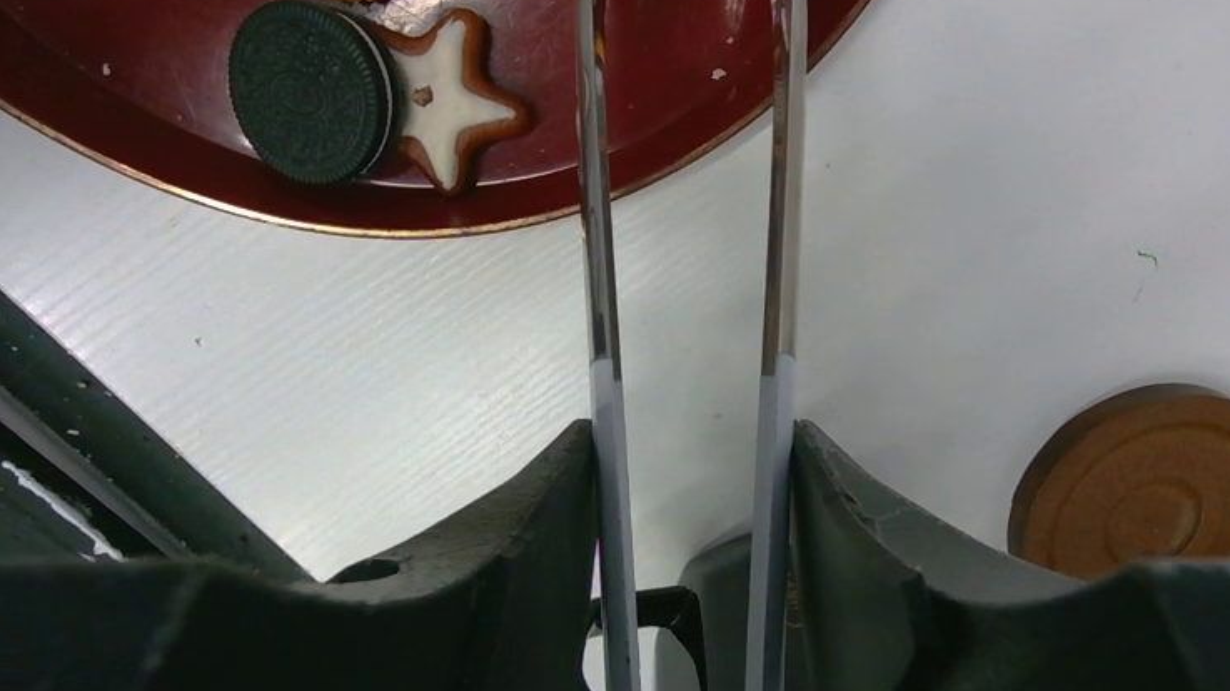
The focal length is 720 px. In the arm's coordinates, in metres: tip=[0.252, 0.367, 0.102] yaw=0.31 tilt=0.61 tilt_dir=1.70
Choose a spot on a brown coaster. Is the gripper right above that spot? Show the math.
Brown coaster: at (1159, 481)
Spot straight below the gripper: (660, 323)
Gap right in the picture ≈ 0.186 m
Gap up in the picture ≈ -0.066 m
Picture right, in the arm's axes = (cos(yaw), sin(yaw)) = (cos(0.31), sin(0.31)) = (0.952, 0.305)
Picture up, in the arm's axes = (-sin(yaw), cos(yaw)) = (-0.305, 0.952)
Move = gap right · picture right + gap up · picture up = 0.186 · (0.952, 0.305) + (-0.066) · (-0.305, 0.952) = (0.197, -0.006) m
Goal = tip + move = (0.252, 0.367) + (0.197, -0.006) = (0.449, 0.361) m
Length of the move = √(0.197² + (-0.006)²) = 0.197 m
Lined up (within 0.02 m)? 0.197 ≥ 0.02, so no
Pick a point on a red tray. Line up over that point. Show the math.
Red tray: at (117, 19)
Spot straight below the gripper: (660, 323)
Gap right in the picture ≈ -0.143 m
Gap up in the picture ≈ 0.089 m
Picture right, in the arm's axes = (cos(yaw), sin(yaw)) = (cos(0.31), sin(0.31)) = (0.952, 0.305)
Picture up, in the arm's axes = (-sin(yaw), cos(yaw)) = (-0.305, 0.952)
Move = gap right · picture right + gap up · picture up = -0.143 · (0.952, 0.305) + 0.089 · (-0.305, 0.952) = (-0.163, 0.041) m
Goal = tip + move = (0.252, 0.367) + (-0.163, 0.041) = (0.089, 0.408) m
Length of the move = √((-0.163)² + 0.041²) = 0.168 m
Lined up to begin with (within 0.02 m)? 0.168 ≥ 0.02, so no
